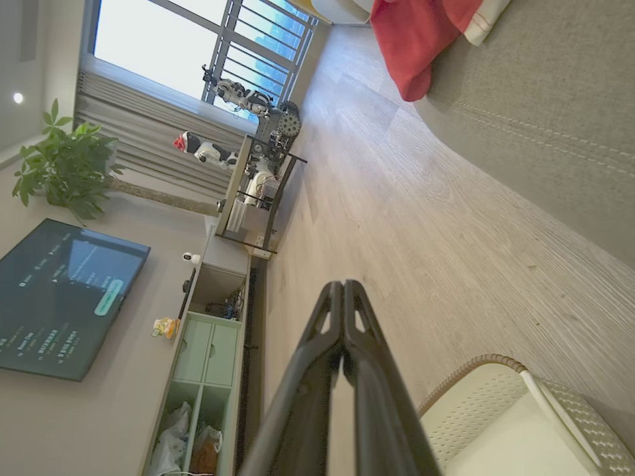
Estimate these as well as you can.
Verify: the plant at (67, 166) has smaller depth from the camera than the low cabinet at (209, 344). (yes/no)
no
